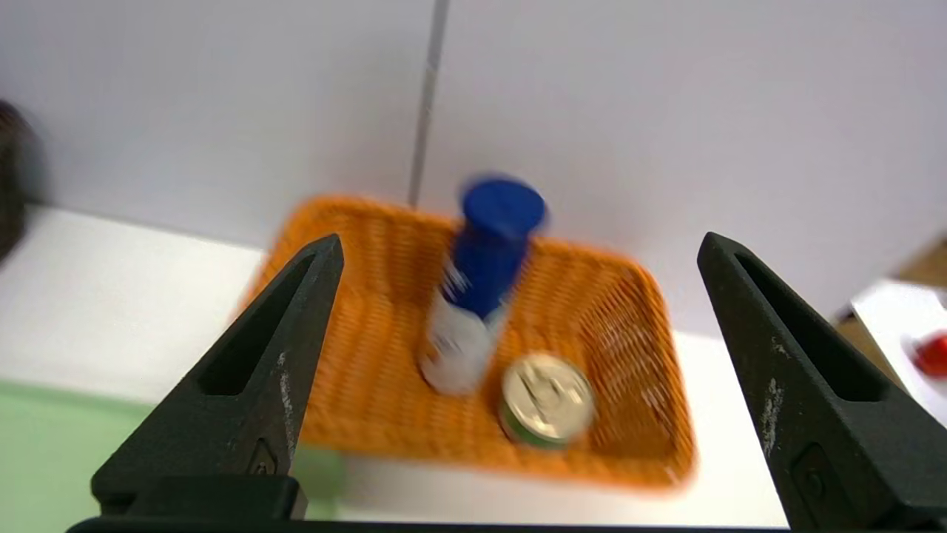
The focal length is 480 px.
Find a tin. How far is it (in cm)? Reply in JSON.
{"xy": [547, 406], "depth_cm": 34.7}
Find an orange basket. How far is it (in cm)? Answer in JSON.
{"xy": [587, 313], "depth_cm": 43.2}
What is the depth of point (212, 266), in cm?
44.1
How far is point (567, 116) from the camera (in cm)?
33.7
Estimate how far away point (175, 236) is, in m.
0.45
